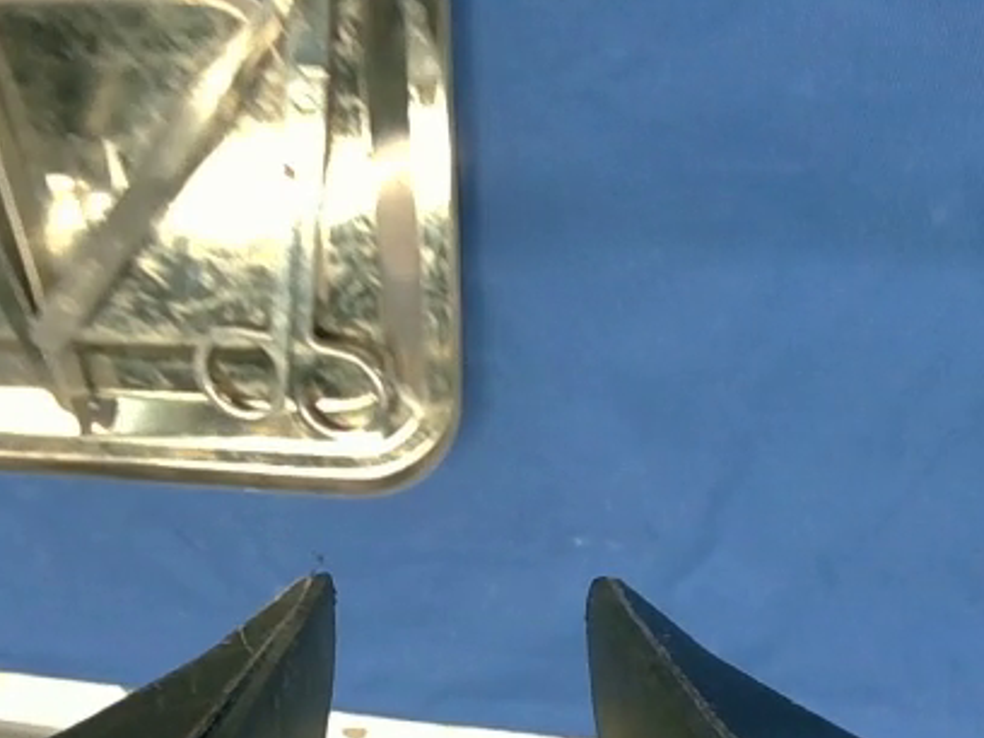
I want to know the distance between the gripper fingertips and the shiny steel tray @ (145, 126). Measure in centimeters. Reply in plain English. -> The shiny steel tray sits 15.3 centimeters from the gripper's fingertips.
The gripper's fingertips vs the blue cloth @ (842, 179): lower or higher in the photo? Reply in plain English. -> In the photo, the gripper's fingertips appear lower than the blue cloth @ (842, 179).
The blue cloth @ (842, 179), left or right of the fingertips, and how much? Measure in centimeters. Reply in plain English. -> With respect to the gripper tips, the lateral displacement of the blue cloth is 8.4 centimeters to the right.
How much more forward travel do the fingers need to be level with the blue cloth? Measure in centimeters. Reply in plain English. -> The axial distance from the jaws to the blue cloth is 10.4 centimeters.
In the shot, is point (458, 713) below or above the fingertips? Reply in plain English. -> In the shot, point (458, 713) is below the fingertips.
